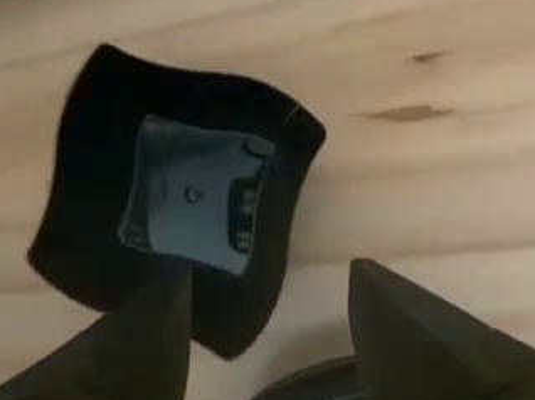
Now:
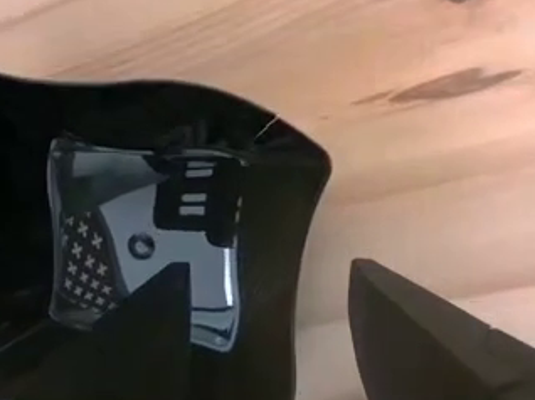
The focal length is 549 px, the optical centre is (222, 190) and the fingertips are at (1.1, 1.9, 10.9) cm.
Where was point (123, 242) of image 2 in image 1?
[181, 191]
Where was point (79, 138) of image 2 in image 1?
[169, 115]
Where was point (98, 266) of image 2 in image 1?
[158, 207]
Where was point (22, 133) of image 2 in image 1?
[136, 106]
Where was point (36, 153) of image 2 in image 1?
[135, 123]
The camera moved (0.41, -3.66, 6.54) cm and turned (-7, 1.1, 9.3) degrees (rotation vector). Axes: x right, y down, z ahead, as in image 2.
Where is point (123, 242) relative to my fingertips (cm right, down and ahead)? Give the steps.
Match in image 1: (181, 191)
Lens distortion: small
With the camera's turn undone = (181, 191) rotated by (7, -1.1, -9.3) degrees = (165, 131)
Shift in y = 131 - 242 = -111 px
Pixels from centre = 131 - 190 = -59 px
Depth = (focal length * move down - pixels from centre * move ahead) / shift = (549 * (-3.66) - (-59) * 6.54) / (-111) = (-2009.34 - (-385.86)) / (-111) = -1623.48 / (-111) = 14.6 cm
Right of the camera = (x - centre x) * depth / focal length = (123 - 222) * 14.6 / 549 = -2.6 cm
Down from the camera = (y - centre y) * depth / focal length = (242 - 190) * 14.6 / 549 = 1.4 cm
Offset = (right, down, depth) - fingertips = (-2.6, 1.4, 14.6) - (1.1, 1.9, 10.9) = (-3.7, -0.5, 3.7) cm
Between the fingers? no
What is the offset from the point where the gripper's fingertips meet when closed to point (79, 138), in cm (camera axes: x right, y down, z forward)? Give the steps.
Match in image 1: (169, 115)
Lens distortion: small
With the camera's turn undone = (169, 115) rotated by (7, -1.1, -9.3) degrees = (140, 56)
Shift in y = 56 - 138 = -82 px
Pixels from centre = 56 - 190 = -134 px
Depth = (focal length * move down - pixels from centre * move ahead) / shift = (549 * (-3.66) - (-134) * 6.54) / (-82) = (-2009.34 - (-876.36)) / (-82) = -1132.98 / (-82) = 13.8 cm
Right of the camera = (x - centre x) * depth / focal length = (79 - 222) * 13.8 / 549 = -3.6 cm
Down from the camera = (y - centre y) * depth / focal length = (138 - 190) * 13.8 / 549 = -1.3 cm
Offset = (right, down, depth) - fingertips = (-3.6, -1.3, 13.8) - (1.1, 1.9, 10.9) = (-4.7, -3.2, 2.9) cm
Between the fingers? no
